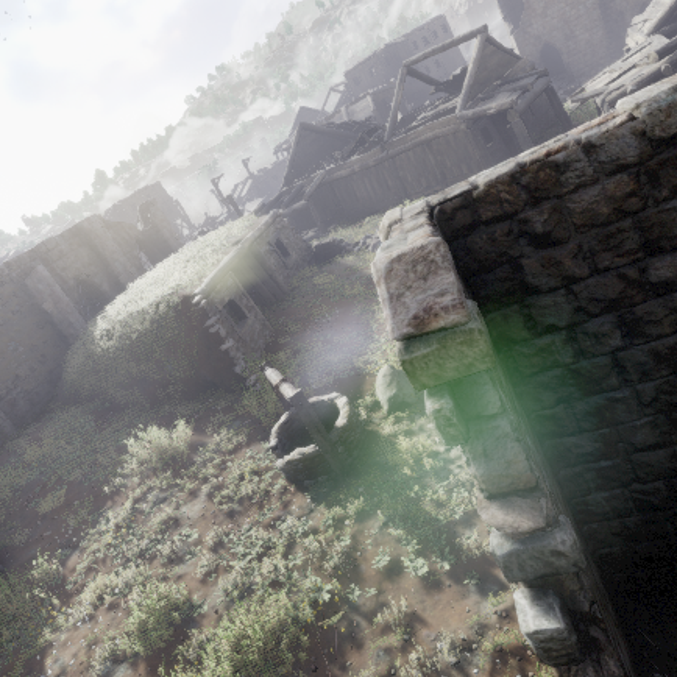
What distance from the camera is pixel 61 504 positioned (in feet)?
37.8

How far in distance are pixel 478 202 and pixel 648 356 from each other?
222cm

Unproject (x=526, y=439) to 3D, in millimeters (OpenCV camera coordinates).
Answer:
(1404, 750, 4109)

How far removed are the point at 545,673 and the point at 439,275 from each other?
5235 millimetres

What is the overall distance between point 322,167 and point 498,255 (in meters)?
28.9

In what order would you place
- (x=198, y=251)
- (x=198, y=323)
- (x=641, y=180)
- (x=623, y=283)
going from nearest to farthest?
(x=641, y=180)
(x=623, y=283)
(x=198, y=323)
(x=198, y=251)

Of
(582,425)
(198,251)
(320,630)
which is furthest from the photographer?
(198,251)

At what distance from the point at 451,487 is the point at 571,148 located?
6.30 meters

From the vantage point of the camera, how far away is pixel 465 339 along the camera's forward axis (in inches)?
136

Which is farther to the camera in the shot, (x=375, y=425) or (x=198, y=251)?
(x=198, y=251)

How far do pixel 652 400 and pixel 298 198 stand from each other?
97.5 feet

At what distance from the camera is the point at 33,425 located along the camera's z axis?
15.5 metres

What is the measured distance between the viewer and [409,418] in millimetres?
10959

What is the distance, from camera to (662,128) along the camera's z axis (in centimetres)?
413

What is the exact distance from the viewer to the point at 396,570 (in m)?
7.99

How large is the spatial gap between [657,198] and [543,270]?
100cm

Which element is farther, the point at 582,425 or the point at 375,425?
the point at 375,425

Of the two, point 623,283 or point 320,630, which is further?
point 320,630

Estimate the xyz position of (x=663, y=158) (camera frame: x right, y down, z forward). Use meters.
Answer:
(2.56, -1.46, 4.26)

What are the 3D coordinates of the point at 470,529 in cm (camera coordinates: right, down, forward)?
(197, 291, 828)

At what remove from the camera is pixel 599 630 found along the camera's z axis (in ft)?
13.1

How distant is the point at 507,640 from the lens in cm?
666

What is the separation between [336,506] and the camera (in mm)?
9368
